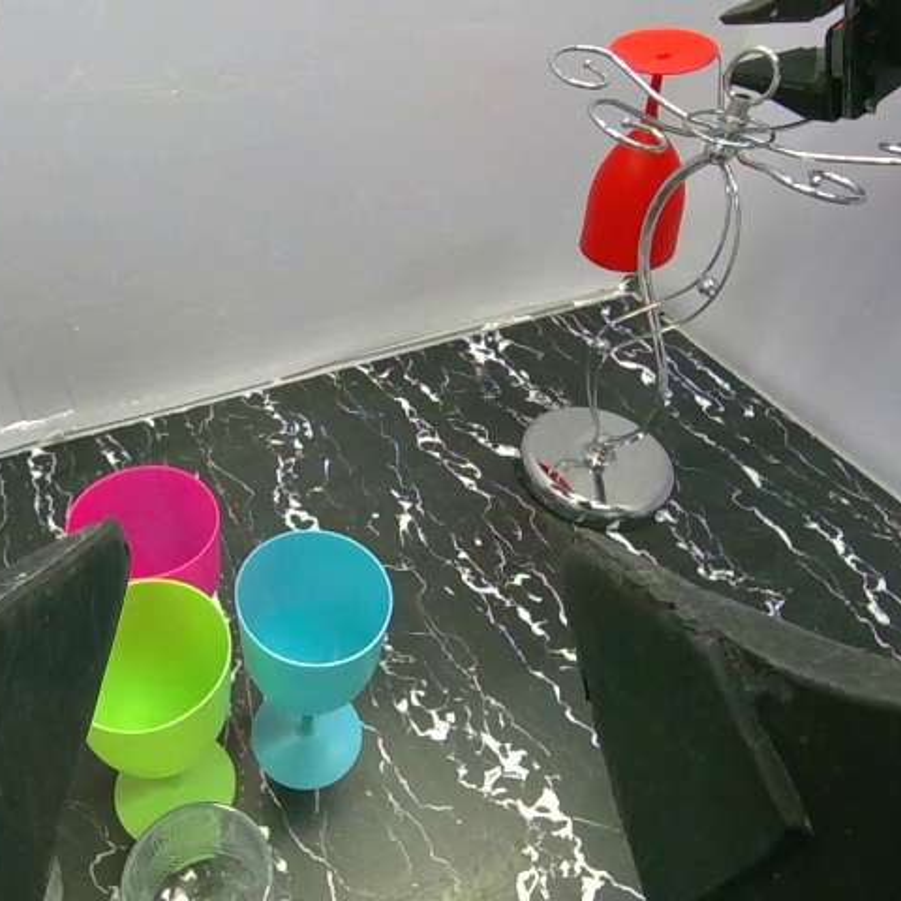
If the goal is to get the green cup at (173,648) nearer the photo's vertical midline, should I tap its left or right side?
Left
Were the pink cup at (166,511) exchanged with an item placed at the very middle of the picture, in which direction, right or left, would the item be carried?
Left
Once the picture is given a quarter turn to the right, is the blue cup at (312,590) positioned lower or higher than the pink cup at (166,511)?
Lower
To bring the green cup at (173,648) into the middle of the view after focusing on the blue cup at (312,590), should I tell the operator to pan right or left?
Left
